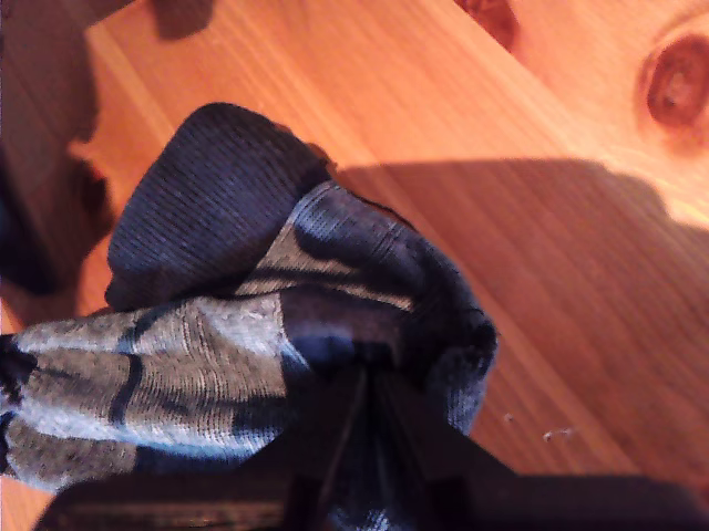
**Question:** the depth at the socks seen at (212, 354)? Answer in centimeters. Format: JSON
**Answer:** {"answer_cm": 14.1}

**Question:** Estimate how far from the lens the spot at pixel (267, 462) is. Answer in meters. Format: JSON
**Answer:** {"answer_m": 0.082}

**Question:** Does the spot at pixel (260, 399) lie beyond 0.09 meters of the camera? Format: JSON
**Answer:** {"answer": true}

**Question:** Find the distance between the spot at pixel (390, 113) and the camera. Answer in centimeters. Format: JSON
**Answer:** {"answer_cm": 15.8}

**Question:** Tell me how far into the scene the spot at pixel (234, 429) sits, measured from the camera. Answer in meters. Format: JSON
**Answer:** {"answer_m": 0.131}

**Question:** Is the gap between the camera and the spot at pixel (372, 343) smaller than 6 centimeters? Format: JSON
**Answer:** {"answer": false}

